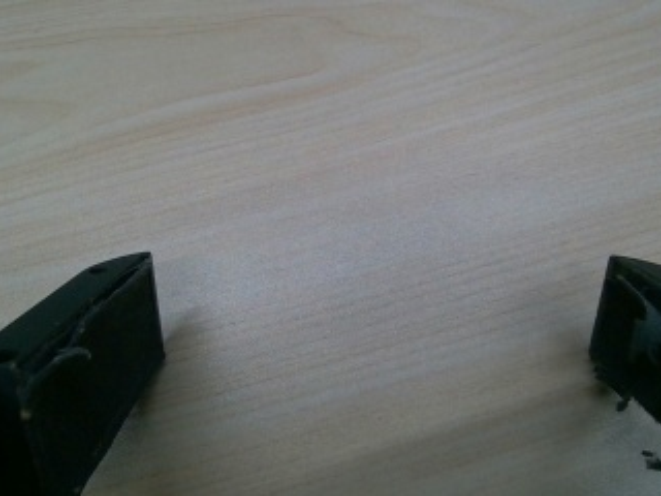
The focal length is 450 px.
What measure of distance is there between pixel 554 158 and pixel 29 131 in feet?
0.480

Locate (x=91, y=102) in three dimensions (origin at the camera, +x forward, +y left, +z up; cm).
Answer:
(13.1, 7.0, 4.3)

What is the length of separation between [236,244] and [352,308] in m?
0.033

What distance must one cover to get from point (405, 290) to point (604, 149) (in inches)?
2.75

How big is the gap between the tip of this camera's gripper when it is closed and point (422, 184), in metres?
0.028

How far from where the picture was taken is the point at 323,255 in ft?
0.361

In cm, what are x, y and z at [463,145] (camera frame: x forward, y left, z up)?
(12.3, -3.7, 2.8)

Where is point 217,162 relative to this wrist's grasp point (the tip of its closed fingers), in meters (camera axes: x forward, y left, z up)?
(0.009, 0.041, 0.031)

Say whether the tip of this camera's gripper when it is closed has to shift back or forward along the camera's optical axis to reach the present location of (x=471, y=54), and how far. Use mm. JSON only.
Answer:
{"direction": "forward", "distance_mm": 24}

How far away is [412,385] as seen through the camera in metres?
0.096

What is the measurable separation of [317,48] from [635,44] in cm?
9.9

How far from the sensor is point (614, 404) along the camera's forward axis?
0.094 m

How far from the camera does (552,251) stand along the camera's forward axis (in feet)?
0.357

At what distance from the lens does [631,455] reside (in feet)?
0.289

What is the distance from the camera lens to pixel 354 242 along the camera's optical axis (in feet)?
0.365

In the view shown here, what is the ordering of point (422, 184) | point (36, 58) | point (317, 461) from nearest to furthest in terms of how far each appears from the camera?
1. point (317, 461)
2. point (422, 184)
3. point (36, 58)

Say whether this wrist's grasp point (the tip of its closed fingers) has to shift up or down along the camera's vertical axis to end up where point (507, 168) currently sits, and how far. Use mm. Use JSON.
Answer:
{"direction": "up", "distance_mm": 29}

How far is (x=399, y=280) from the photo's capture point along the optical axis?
10.7 cm

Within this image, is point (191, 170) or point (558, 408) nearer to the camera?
point (558, 408)

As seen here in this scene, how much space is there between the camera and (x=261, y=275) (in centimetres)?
10.8

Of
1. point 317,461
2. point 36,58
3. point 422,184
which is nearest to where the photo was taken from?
point 317,461

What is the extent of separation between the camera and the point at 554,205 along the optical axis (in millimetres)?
114

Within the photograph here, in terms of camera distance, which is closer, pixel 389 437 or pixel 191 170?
pixel 389 437

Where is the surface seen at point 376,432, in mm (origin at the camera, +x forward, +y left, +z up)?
(92, -10, -38)

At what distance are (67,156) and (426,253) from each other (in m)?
0.100

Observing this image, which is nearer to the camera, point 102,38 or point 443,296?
point 443,296

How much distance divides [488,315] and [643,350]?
3.5 centimetres
